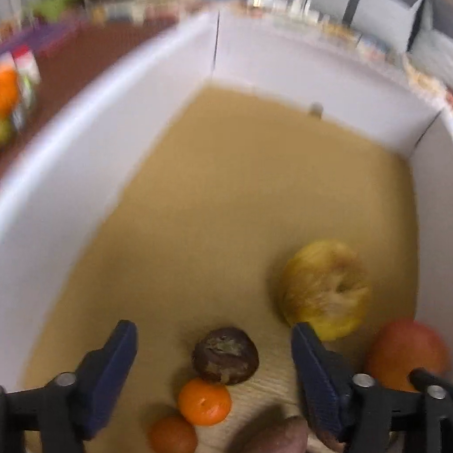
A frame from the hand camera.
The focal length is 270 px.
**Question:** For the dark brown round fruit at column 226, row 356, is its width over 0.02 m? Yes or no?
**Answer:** Yes

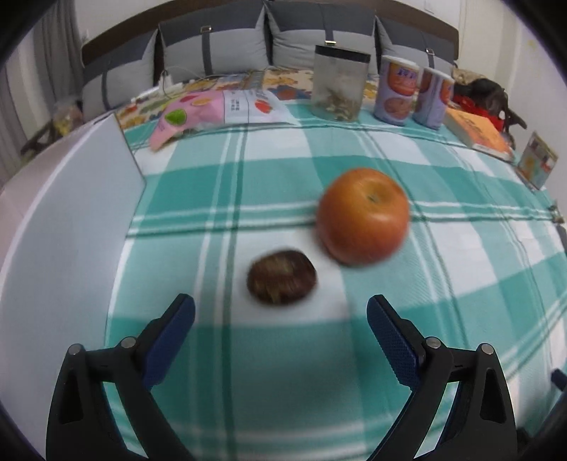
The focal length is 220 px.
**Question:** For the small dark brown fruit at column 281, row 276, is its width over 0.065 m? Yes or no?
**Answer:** No

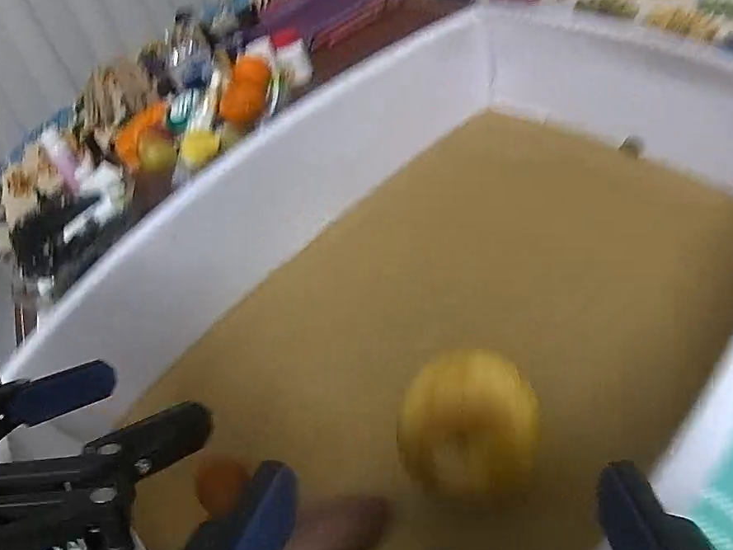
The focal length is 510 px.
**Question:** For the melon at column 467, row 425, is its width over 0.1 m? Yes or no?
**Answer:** No

